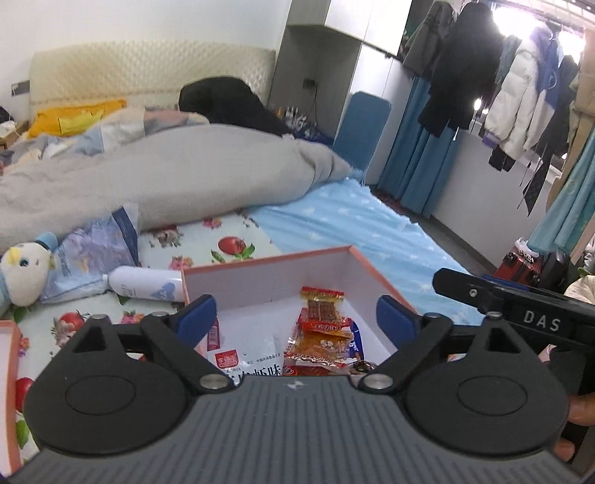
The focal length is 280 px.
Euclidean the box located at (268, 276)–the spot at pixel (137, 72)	173.3 centimetres
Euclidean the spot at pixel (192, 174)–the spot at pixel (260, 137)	38.8 centimetres
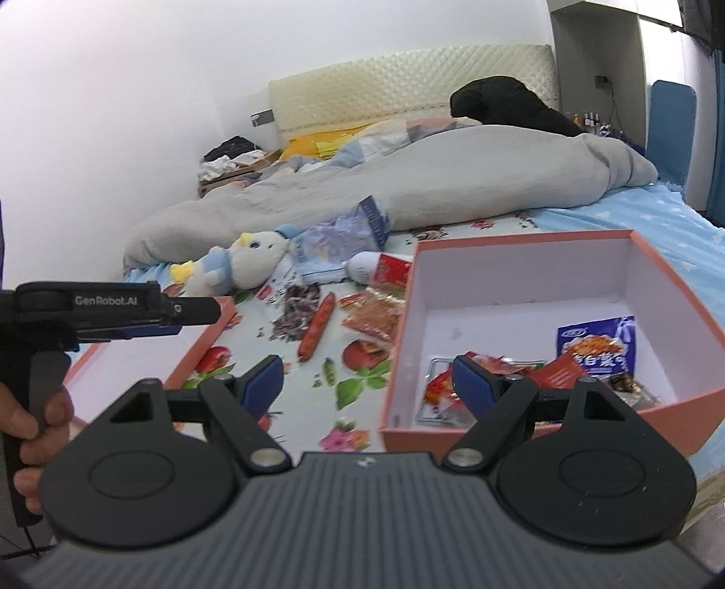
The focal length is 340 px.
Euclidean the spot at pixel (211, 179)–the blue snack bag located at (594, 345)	207.6 centimetres
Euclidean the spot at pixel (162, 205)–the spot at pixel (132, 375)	139.9 centimetres
